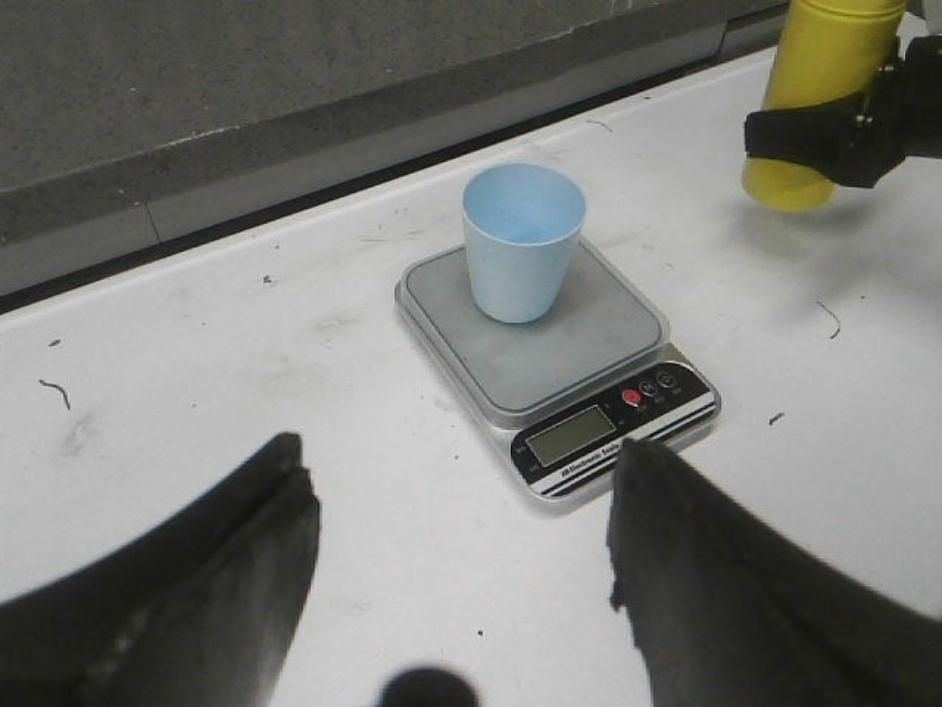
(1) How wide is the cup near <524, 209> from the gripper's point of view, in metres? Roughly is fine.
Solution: roughly 0.06 m
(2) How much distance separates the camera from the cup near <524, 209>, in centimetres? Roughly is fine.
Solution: roughly 46 cm
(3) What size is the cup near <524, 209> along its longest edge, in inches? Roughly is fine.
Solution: roughly 4 in
